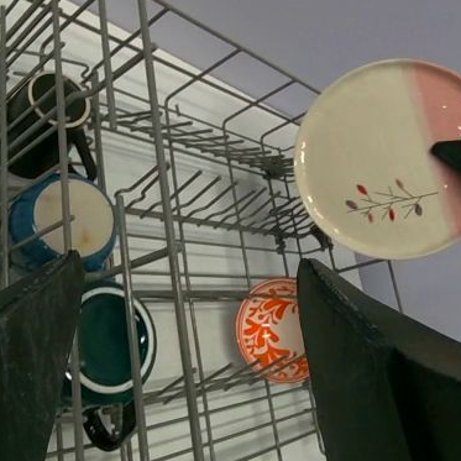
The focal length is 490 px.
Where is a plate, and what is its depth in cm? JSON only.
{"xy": [376, 192], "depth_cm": 52.0}
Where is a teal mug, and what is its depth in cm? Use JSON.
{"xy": [106, 377], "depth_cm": 30.9}
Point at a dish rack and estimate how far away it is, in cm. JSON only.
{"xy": [192, 150], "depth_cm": 65.7}
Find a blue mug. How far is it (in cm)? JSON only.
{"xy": [35, 210], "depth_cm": 34.6}
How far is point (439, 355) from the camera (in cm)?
7.5
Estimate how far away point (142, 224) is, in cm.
55.0
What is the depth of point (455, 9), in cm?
69.9
